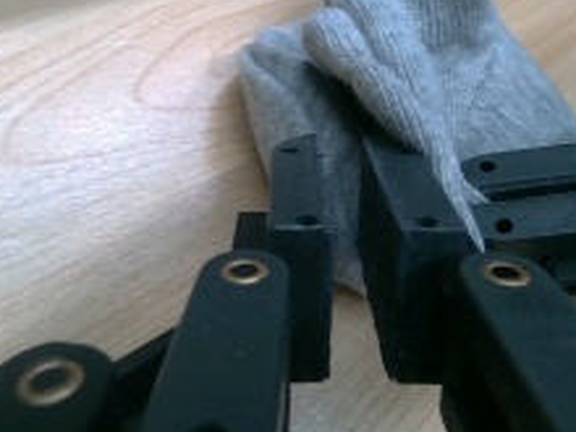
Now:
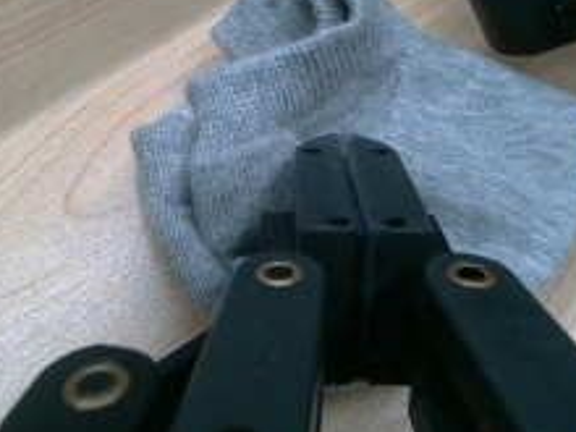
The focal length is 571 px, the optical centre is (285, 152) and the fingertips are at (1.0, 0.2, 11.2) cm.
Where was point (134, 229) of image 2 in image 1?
[198, 130]
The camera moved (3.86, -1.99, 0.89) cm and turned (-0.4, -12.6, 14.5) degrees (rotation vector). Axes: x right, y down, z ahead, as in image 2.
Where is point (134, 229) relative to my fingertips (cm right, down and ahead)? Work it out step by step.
Match in image 1: (198, 130)
Lens distortion: small
Corrected for the turn = (198, 130) rotated by (0.4, 12.6, -14.5) degrees = (320, 133)
Disparity in x = 320 − 134 = 186 px
Pixels from centre = 320 − 285 = 35 px
Depth = (focal length × move right − pixels from centre × move ahead) ÷ disparity = (571 × 3.86 − 35 × 0.89) ÷ 186 = (2204.06 − 31.15) ÷ 186 = 2172.91 ÷ 186 = 11.7 cm
Right of the camera = (x − centre x) × depth ÷ focal length = (134 − 285) × 11.7 ÷ 571 = -3.1 cm
Down from the camera = (y − centre y) × depth ÷ focal length = (229 − 152) × 11.7 ÷ 571 = 1.6 cm
Offset = (right, down, depth) − fingertips = (-3.1, 1.6, 11.7) − (1.0, 0.2, 11.2) = (-4.1, 1.4, 0.5) cm
Between the fingers? maybe
